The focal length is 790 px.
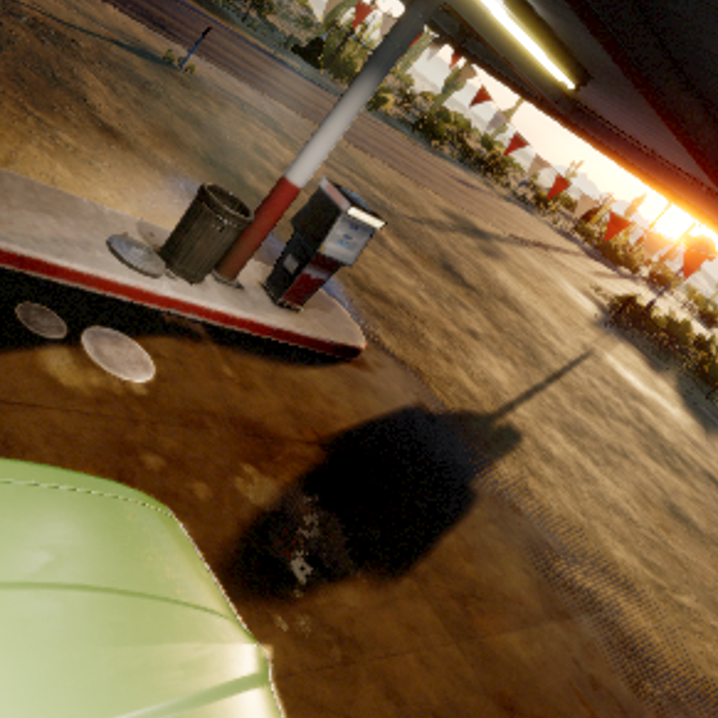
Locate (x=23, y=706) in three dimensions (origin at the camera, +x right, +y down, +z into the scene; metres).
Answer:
(-1.04, 1.05, 2.70)

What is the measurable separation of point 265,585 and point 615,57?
4127mm

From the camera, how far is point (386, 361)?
11073mm

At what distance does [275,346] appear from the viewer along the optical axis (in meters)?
8.96

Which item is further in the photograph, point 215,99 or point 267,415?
point 215,99

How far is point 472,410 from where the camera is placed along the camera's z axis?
11.8 meters

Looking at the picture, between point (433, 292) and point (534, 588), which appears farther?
point (433, 292)

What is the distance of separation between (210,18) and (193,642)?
26.4 meters

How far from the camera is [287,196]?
852 centimetres

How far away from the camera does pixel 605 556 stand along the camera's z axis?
421 inches

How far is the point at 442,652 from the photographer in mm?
6535

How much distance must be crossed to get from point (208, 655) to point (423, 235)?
16.4 meters

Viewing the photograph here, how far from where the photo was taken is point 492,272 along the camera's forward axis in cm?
2116

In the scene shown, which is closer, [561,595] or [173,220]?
[561,595]

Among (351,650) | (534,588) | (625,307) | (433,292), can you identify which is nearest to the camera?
(351,650)

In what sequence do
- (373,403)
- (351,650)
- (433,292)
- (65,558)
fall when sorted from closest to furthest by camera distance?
(65,558)
(351,650)
(373,403)
(433,292)

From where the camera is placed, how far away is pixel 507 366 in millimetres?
15098

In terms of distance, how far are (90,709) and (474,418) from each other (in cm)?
914

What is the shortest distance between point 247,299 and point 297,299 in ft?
2.63

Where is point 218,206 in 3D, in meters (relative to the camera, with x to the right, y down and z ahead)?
(-1.41, -1.58, 7.83)

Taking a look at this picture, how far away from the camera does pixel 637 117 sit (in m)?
7.37

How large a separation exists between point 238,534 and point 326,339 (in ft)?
13.2

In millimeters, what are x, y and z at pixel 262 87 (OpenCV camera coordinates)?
(-2611, -7423, 20562)
